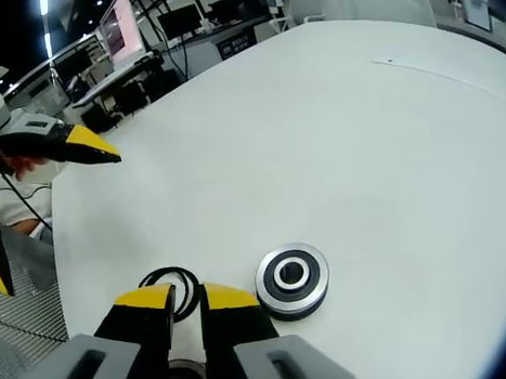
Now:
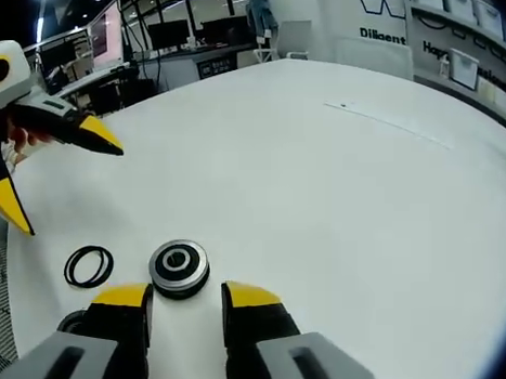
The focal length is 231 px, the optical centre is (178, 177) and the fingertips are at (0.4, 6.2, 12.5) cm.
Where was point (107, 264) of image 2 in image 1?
[192, 288]
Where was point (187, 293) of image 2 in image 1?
[306, 313]
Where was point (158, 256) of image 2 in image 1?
[267, 268]
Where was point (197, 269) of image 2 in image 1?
[317, 285]
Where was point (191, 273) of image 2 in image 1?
[311, 291]
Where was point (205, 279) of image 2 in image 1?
[323, 297]
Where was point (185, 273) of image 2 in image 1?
[304, 291]
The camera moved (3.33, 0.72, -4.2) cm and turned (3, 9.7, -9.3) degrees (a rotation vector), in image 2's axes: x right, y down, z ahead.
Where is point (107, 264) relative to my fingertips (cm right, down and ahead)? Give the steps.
Same point in image 1: (192, 288)
Lens distortion: small
Corrected for the turn = (192, 288) rotated by (-3, -9.7, 9.3) degrees = (133, 302)
Shift in y = 302 - 264 = 38 px
Pixels from centre = 302 - 177 = 125 px
Depth = (focal length × move down - pixels from centre × move ahead) / shift = (231 × 0.72 - 125 × (-4.2)) / 38 = (166.32 - (-525)) / 38 = 691.32 / 38 = 18.2 cm
Right of the camera ≈ -6.1 cm
Down from the camera ≈ 7.6 cm
Offset = (right, down, depth) - fingertips = (-6.1, 7.6, 18.2) - (0.4, 6.2, 12.5) = (-6.5, 1.4, 5.7) cm
Between the fingers? no
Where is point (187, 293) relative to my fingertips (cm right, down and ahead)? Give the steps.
Same point in image 1: (306, 313)
Lens distortion: too large to triangulate
Estimated depth ≈ 14.0 cm
Right of the camera ≈ 0.6 cm
Down from the camera ≈ 7.7 cm
Offset = (right, down, depth) - fingertips = (0.6, 7.7, 14.0) - (0.4, 6.2, 12.5) = (0.2, 1.5, 1.5) cm
Between the fingers? maybe
